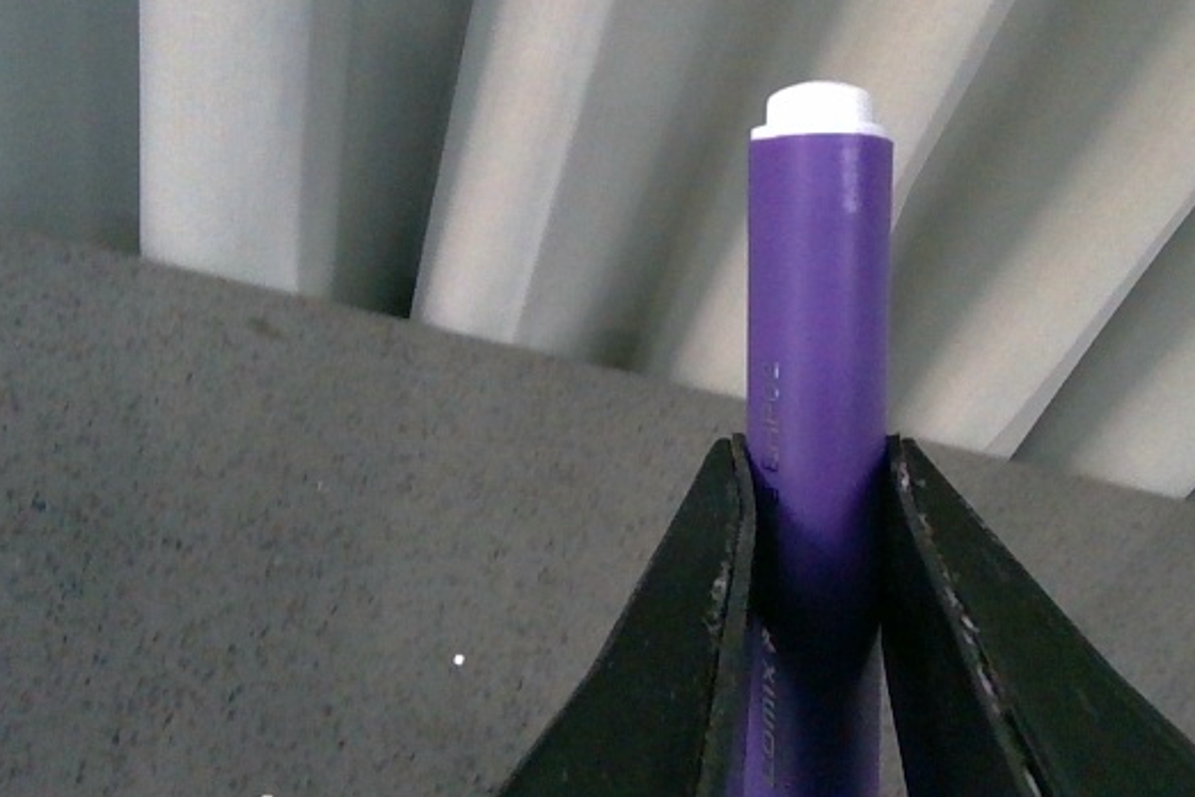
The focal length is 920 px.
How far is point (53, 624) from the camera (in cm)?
26.1
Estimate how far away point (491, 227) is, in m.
0.397
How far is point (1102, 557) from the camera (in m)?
0.464
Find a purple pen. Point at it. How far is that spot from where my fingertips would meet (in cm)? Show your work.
Where the fingertips would meet: at (803, 476), depth ~ 10.2 cm
Purple pen: at (818, 150), depth ~ 9.1 cm
Ahead = object depth - fingertip depth = 9.1 - 10.2 = -1.1 cm
Right of the fingertips ~ 0.1 cm
Down from the fingertips ~ -3.5 cm
Total distance = sqrt(ahead**2 + right**2 + down**2) = sqrt((-1.1)**2 + 0.1**2 + (-3.5)**2) = 3.7 cm
